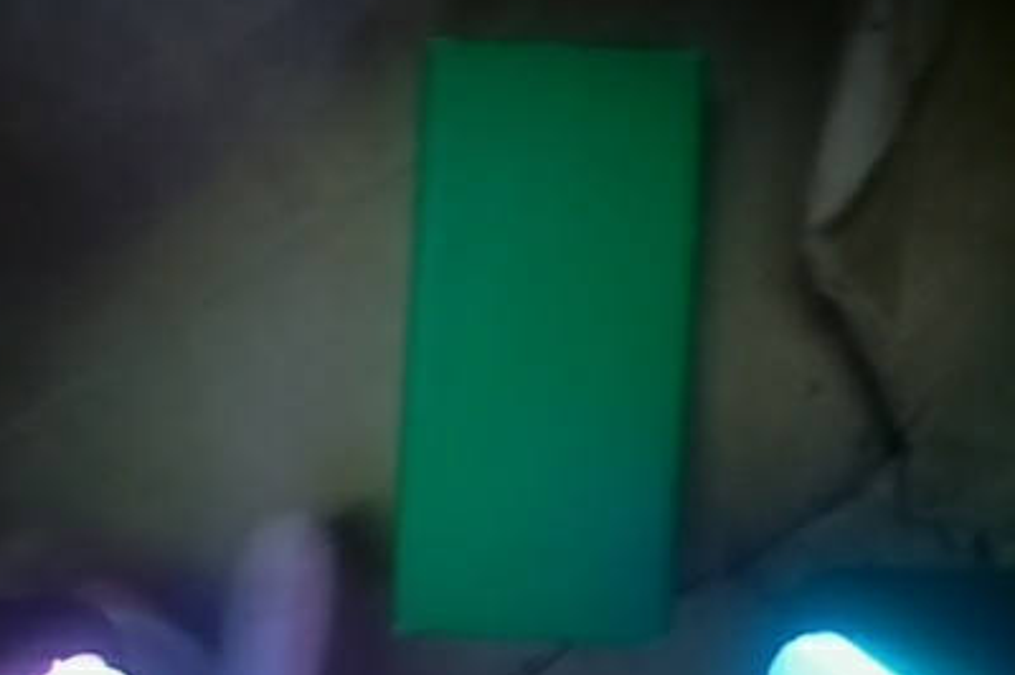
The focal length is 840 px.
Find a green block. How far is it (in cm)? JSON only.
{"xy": [549, 338], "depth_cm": 7.7}
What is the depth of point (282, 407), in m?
0.085
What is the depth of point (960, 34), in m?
0.083
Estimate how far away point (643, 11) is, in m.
0.084
